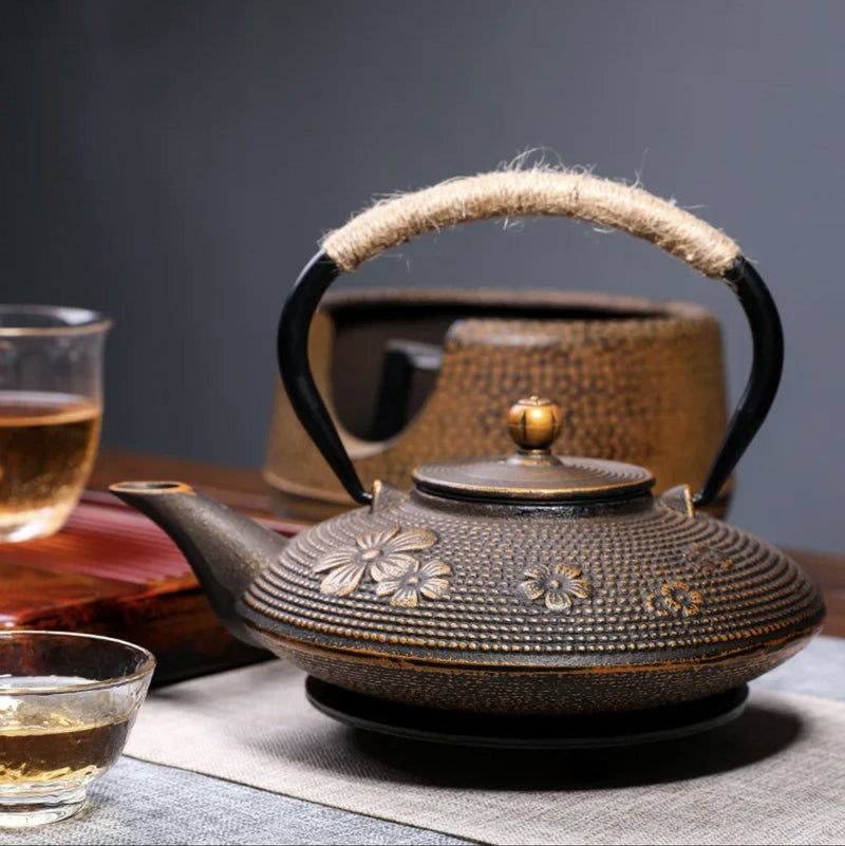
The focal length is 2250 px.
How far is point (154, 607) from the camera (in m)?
0.74
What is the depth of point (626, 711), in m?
0.64
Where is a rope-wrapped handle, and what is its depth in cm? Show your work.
Location: (531, 203)
Edge pixels: (299, 279), (768, 292)
Size in pixels = √((768 − 299)² + (292 − 279)²) = 469 px
True size ≈ 14.4 cm
Depth = focal length × true size / size in pixels = 2250 × 14.4 / 469 = 69.1 cm
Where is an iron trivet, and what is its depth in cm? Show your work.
Location: (524, 727)
Edge pixels: (308, 698), (733, 717)
Size in pixels = √((733 − 308)² + (717 − 698)²) = 425 px
True size ≈ 12.2 cm
Depth = focal length × true size / size in pixels = 2250 × 12.2 / 425 = 64.6 cm
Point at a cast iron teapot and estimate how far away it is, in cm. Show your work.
Location: (508, 524)
Edge pixels: (123, 497), (777, 550)
Size in pixels = √((777 − 123)² + (550 − 497)²) = 656 px
True size ≈ 18.9 cm
Depth = focal length × true size / size in pixels = 2250 × 18.9 / 656 = 64.8 cm
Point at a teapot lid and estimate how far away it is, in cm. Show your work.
Location: (533, 468)
Edge pixels: (417, 468), (652, 476)
Size in pixels = √((652 − 417)² + (476 − 468)²) = 235 px
True size ≈ 6.9 cm
Depth = focal length × true size / size in pixels = 2250 × 6.9 / 235 = 66.1 cm
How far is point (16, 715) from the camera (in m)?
0.60
